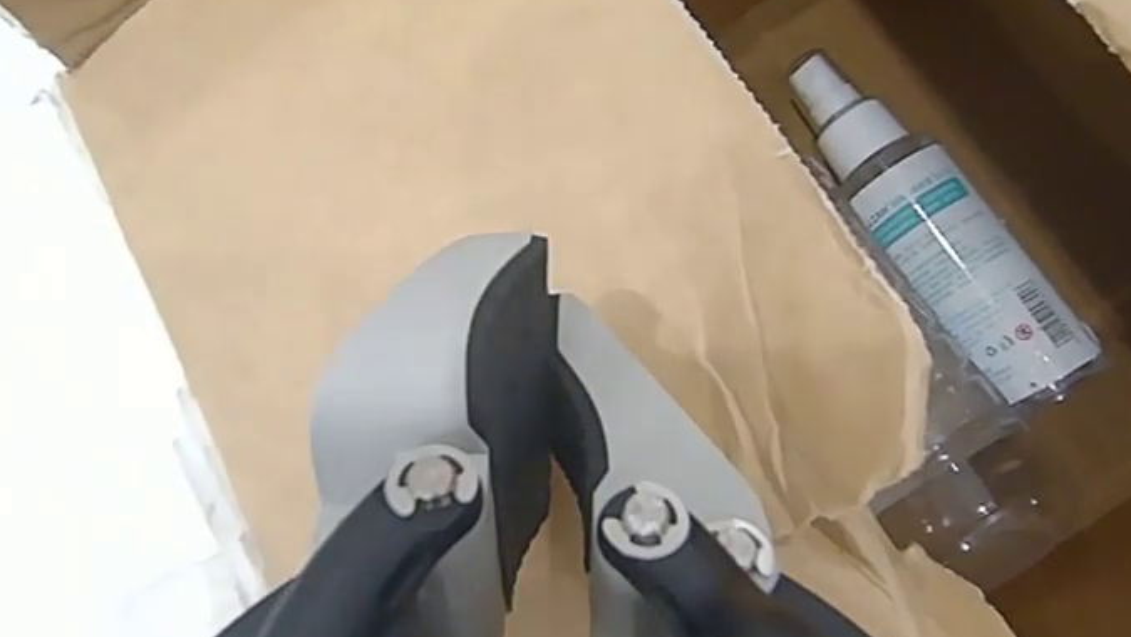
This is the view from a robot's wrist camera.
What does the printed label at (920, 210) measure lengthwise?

About 8.4 cm.

